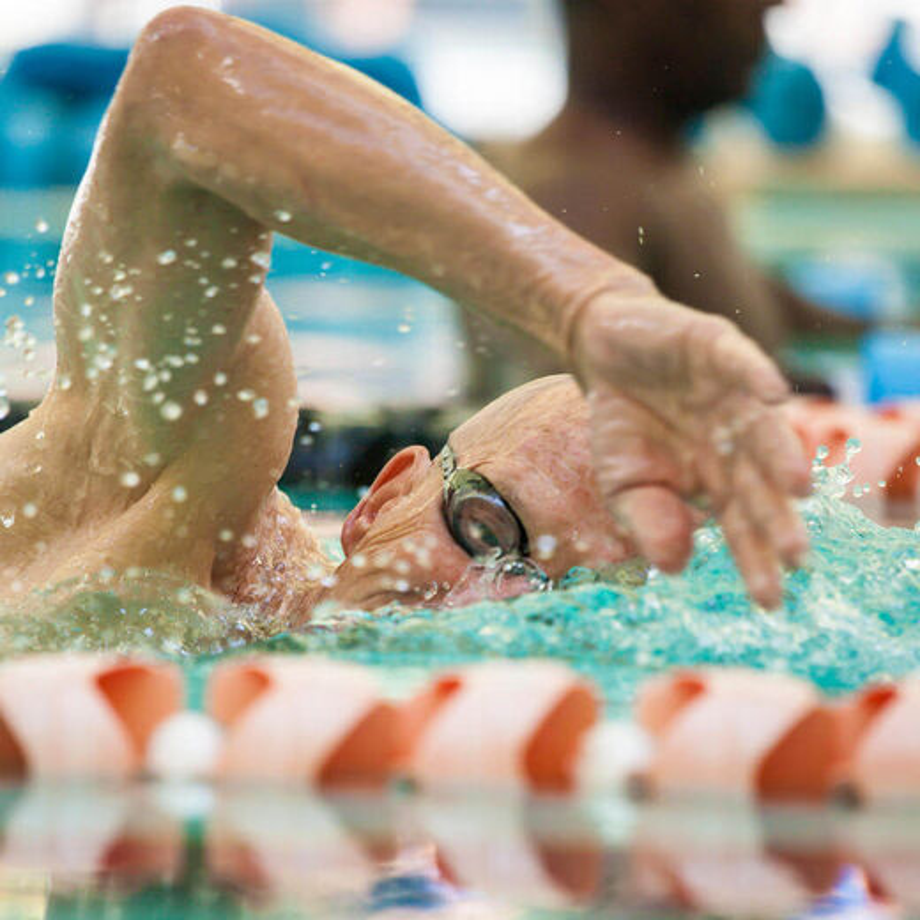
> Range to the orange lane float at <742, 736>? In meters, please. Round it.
The depth is 1.15 meters.
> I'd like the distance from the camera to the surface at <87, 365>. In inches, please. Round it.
It's 61 inches away.
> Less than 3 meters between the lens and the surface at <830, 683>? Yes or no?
Yes
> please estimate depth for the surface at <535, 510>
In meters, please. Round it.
About 1.53 meters from the camera.
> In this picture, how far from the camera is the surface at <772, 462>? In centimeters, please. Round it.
Its depth is about 111 centimeters.
